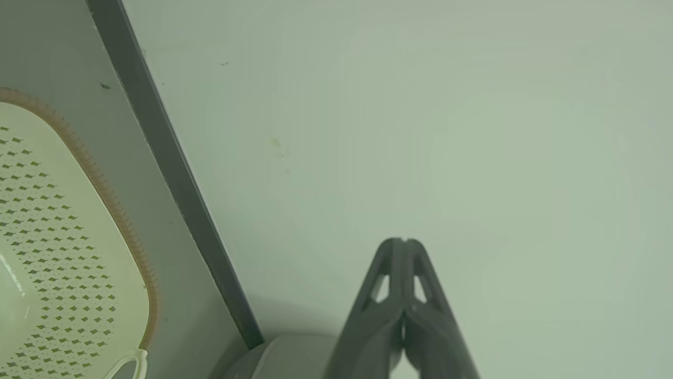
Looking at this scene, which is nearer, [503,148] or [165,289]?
[503,148]

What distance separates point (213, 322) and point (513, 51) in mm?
699

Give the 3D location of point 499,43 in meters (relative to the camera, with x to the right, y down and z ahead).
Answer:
(0.210, -0.187, 0.505)

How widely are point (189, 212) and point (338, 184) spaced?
27.6 cm

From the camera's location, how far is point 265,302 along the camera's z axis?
798 millimetres

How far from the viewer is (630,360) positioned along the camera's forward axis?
2.064ft

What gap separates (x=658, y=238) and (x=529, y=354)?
0.317m

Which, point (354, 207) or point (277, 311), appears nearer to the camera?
point (354, 207)

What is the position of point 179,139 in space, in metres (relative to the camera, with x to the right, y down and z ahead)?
(-0.246, -0.076, 0.687)

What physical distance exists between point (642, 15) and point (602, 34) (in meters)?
0.046

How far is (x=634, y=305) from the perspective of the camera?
0.584 m

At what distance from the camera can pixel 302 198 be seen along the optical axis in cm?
67.7

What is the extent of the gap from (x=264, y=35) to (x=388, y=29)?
17.1 cm

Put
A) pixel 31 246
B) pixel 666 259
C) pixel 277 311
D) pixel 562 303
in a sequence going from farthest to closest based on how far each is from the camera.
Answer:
pixel 277 311 → pixel 562 303 → pixel 666 259 → pixel 31 246

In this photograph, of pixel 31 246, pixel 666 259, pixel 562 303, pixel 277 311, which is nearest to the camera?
pixel 31 246

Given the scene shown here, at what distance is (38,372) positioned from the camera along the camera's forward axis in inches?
17.61

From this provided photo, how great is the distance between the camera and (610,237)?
55.1cm

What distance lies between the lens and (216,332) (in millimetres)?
789

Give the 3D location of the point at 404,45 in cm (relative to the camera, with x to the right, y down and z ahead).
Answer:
(9.2, -18.9, 54.1)

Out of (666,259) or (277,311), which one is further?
(277,311)

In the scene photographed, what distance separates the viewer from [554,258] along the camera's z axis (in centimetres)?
59.4

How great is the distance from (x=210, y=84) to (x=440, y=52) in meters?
0.336

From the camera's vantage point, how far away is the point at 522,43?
49.6 centimetres
